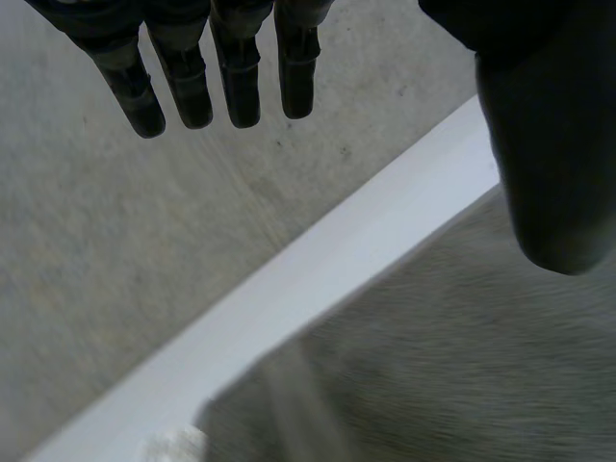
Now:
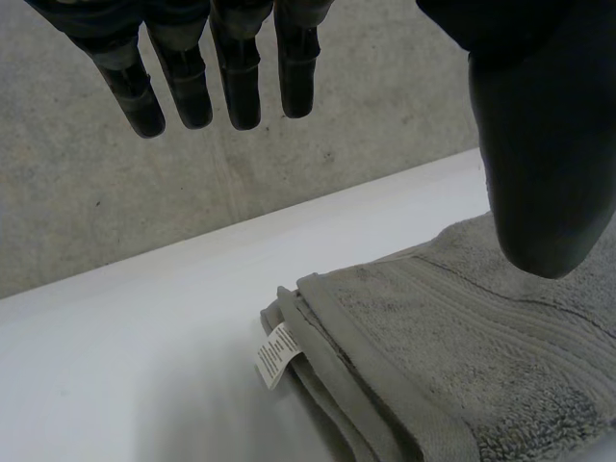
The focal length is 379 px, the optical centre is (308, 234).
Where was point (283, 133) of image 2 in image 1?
[295, 142]
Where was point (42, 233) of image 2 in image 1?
[91, 333]
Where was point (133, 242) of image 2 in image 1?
[187, 307]
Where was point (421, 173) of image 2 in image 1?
[438, 136]
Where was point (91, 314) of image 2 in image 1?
[204, 397]
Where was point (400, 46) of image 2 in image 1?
[372, 21]
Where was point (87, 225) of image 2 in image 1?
[134, 308]
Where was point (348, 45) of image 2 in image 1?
[325, 35]
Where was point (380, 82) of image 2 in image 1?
[366, 62]
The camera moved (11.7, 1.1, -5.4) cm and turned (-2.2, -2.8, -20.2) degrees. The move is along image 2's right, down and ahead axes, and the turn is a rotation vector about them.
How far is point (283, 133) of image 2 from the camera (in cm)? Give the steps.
Same point in image 1: (295, 142)
Lens distortion: small
Corrected for the turn = (295, 142) rotated by (2.2, 2.8, 20.2) degrees = (349, 131)
Parallax in x = 349 - 283 = 66 px
Pixels from centre = 349 - 308 = 41 px
Depth = (focal length * move right - pixels from centre * move ahead) / parallax = (379 * 11.7 - 41 * (-5.4)) / 66 = (4434.3 - (-221.4)) / 66 = 4655.7 / 66 = 70.5 cm
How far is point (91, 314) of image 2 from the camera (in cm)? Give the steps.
Same point in image 1: (204, 397)
Lens distortion: small
Corrected for the turn = (204, 397) rotated by (2.2, 2.8, 20.2) degrees = (179, 337)
Parallax in x = 179 - 91 = 88 px
Pixels from centre = 179 - 308 = -129 px
Depth = (focal length * move right - pixels from centre * move ahead) / parallax = (379 * 11.7 - (-129) * (-5.4)) / 88 = (4434.3 - 696.6) / 88 = 3737.7 / 88 = 42.5 cm
